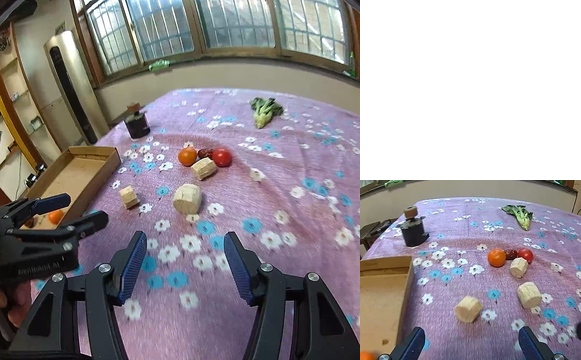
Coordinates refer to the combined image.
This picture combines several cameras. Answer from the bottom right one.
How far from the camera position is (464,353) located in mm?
153

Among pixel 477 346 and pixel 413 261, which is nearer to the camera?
pixel 477 346

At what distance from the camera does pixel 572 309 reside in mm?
190

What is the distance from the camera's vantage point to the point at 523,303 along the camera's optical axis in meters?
0.189

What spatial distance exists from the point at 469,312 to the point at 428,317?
6.5cm

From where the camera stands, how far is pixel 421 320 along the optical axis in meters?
0.188

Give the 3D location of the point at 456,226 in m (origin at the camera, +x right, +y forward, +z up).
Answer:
(-0.038, 0.388, 0.120)

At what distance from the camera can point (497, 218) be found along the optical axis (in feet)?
1.431

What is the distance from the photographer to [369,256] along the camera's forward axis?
0.986ft

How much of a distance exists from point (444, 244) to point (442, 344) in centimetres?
22.0

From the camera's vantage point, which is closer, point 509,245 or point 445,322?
point 445,322

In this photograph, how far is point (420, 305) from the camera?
207 millimetres

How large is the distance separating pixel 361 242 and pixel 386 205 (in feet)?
1.474

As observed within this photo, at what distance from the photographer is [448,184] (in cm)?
109.6

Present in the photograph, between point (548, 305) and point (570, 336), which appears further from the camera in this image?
point (548, 305)

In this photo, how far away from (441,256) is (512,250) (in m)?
0.139

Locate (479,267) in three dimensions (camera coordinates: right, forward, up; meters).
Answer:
(0.016, 0.264, 0.004)

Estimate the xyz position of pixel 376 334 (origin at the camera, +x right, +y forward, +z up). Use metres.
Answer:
(-0.138, 0.159, -0.088)

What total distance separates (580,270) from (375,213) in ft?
5.671

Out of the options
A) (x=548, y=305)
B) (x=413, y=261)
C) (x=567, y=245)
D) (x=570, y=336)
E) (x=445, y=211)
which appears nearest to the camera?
(x=570, y=336)

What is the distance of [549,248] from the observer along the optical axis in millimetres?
317

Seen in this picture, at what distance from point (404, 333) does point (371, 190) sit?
1584mm

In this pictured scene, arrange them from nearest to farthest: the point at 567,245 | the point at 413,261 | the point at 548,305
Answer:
the point at 548,305, the point at 413,261, the point at 567,245
